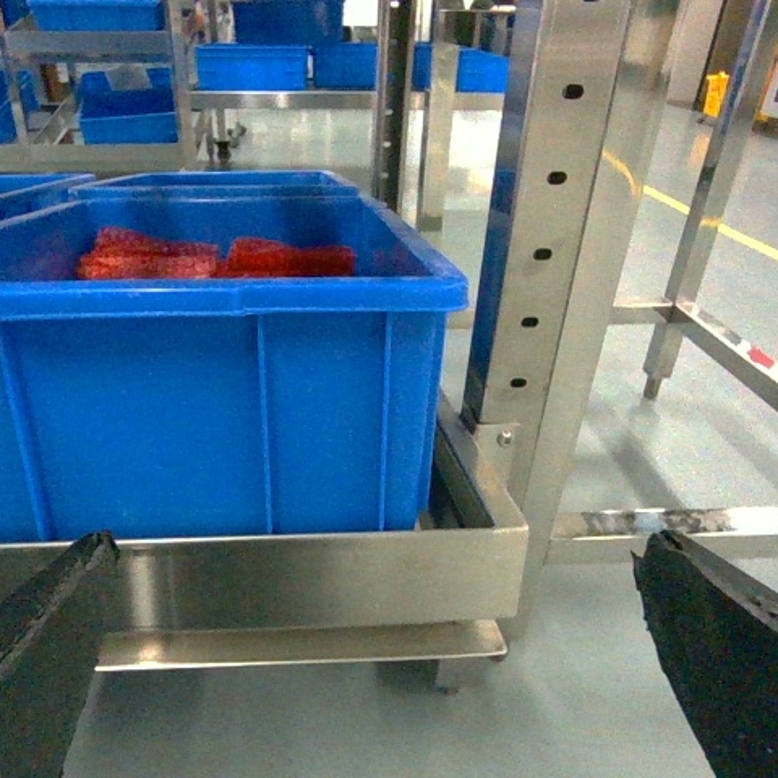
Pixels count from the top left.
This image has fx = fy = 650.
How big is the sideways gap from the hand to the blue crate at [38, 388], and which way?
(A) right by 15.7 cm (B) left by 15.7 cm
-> (B) left by 15.7 cm
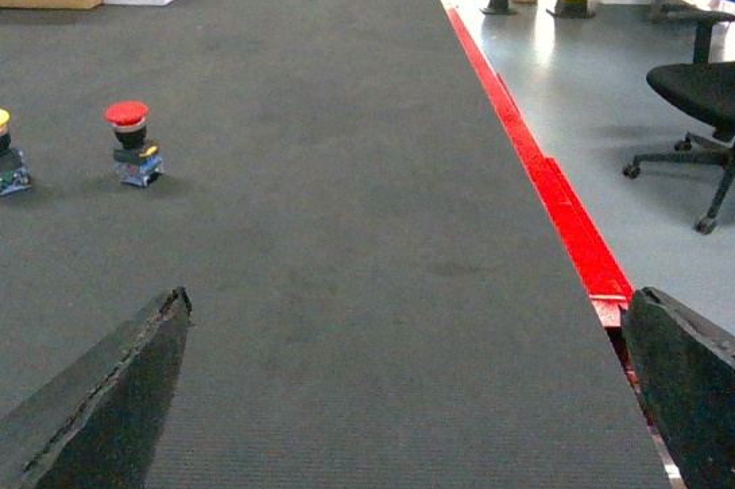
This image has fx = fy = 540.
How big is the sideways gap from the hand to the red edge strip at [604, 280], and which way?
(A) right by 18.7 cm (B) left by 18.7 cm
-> (A) right by 18.7 cm
